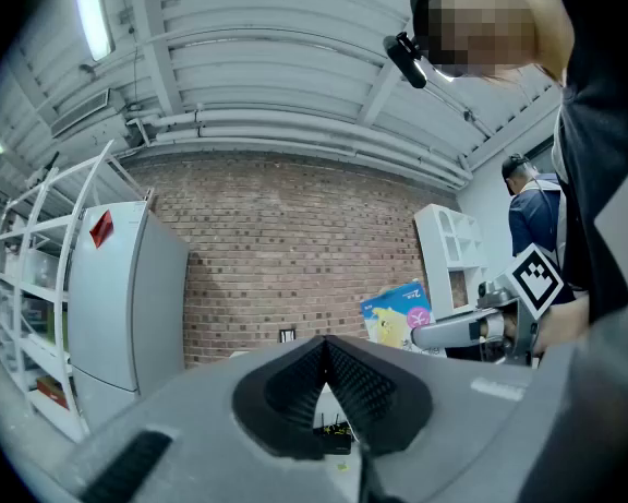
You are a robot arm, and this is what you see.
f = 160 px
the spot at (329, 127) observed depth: 1238 mm
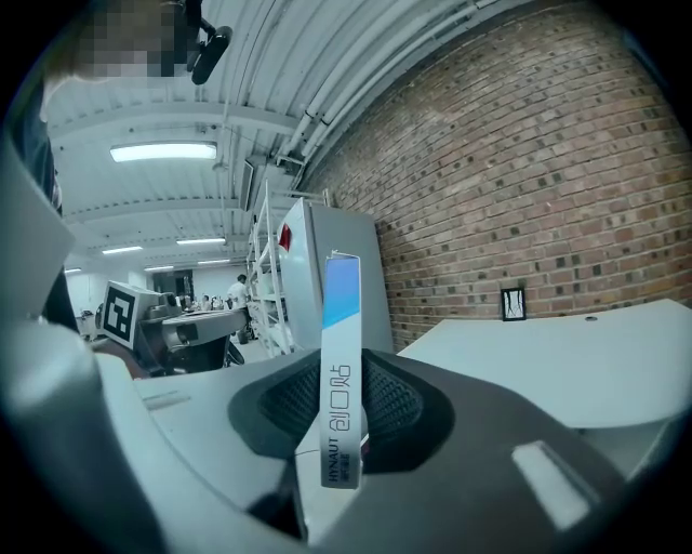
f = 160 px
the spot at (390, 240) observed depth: 1110 mm
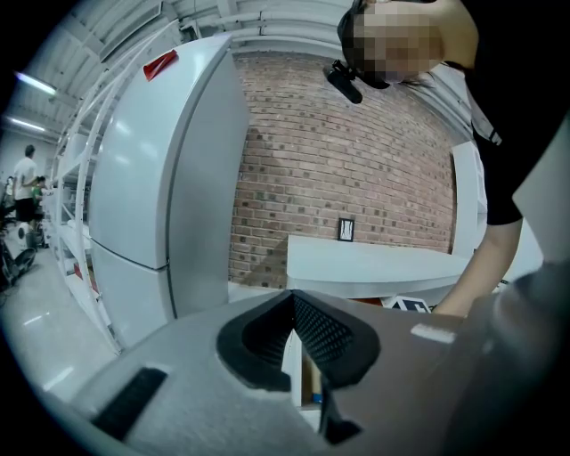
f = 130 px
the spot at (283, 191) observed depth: 842 mm
